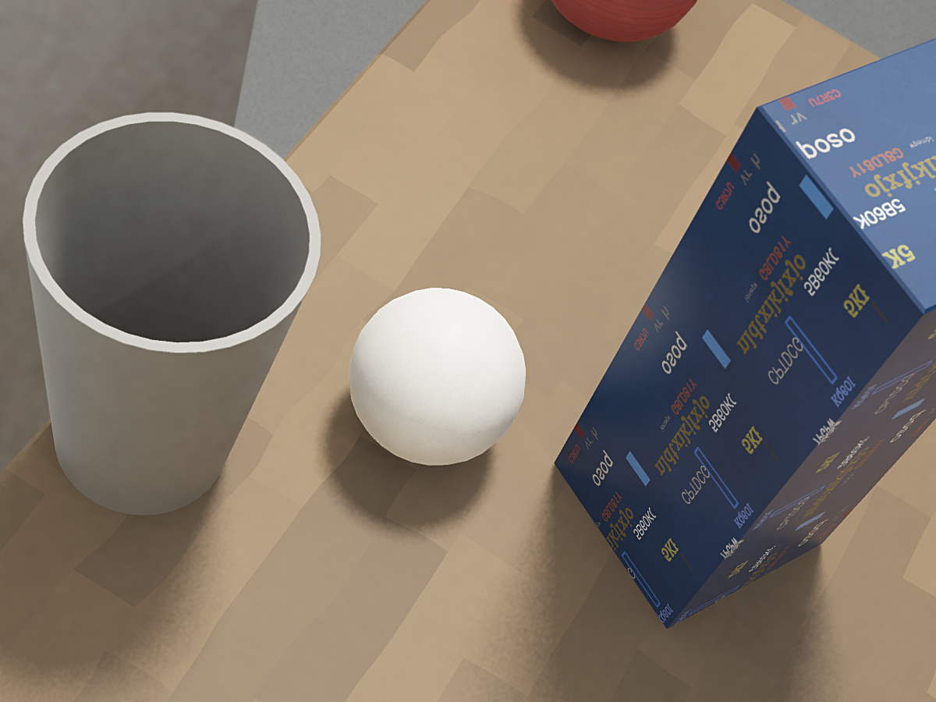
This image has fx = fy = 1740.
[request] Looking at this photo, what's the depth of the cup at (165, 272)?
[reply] 52.6 centimeters
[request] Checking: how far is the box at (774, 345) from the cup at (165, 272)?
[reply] 18.7 centimeters
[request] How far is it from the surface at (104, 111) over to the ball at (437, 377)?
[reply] 34.5 centimeters
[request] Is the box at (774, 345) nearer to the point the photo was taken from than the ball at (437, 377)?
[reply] yes
